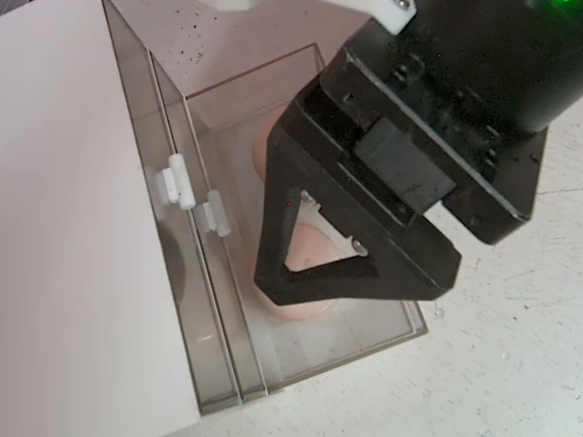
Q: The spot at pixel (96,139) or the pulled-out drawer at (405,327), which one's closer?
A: the spot at pixel (96,139)
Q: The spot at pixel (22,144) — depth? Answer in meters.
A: 0.188 meters
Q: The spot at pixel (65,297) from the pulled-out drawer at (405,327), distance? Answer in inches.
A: 7.1 inches
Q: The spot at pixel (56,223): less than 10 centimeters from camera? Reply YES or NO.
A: NO
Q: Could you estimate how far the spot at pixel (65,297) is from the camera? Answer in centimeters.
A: 17.3 centimeters
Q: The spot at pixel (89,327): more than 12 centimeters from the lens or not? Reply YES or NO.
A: YES
